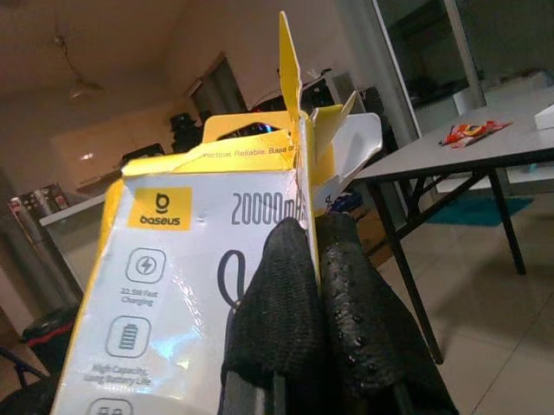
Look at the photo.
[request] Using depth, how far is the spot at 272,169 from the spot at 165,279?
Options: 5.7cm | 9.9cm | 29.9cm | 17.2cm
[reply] 5.7cm
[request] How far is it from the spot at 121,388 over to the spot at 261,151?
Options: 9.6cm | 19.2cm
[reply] 9.6cm
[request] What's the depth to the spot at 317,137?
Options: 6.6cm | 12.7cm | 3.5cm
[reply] 12.7cm
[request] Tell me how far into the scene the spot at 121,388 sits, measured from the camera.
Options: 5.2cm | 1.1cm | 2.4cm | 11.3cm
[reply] 11.3cm
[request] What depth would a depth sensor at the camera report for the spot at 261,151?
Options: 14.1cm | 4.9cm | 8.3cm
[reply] 14.1cm
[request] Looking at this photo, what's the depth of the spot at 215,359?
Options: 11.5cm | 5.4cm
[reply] 11.5cm
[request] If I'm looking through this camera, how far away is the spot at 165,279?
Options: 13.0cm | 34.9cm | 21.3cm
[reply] 13.0cm
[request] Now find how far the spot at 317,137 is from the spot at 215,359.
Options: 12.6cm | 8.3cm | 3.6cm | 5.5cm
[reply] 8.3cm
